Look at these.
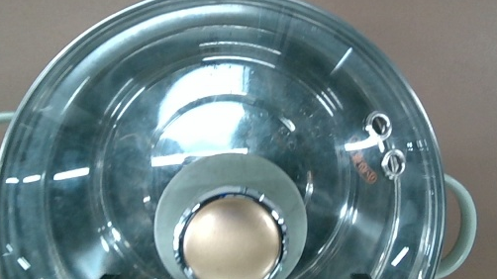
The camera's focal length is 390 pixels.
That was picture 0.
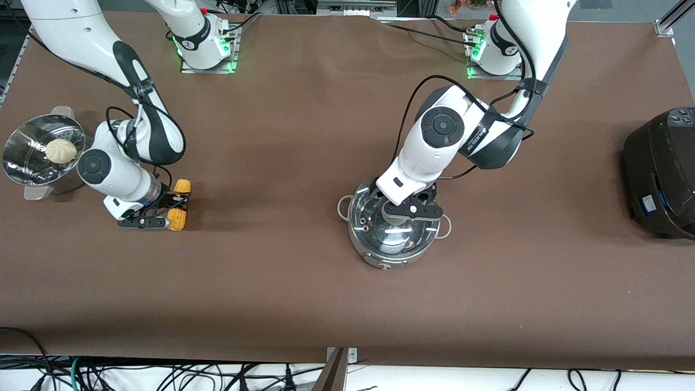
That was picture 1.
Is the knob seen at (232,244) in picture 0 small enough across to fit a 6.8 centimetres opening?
Yes.
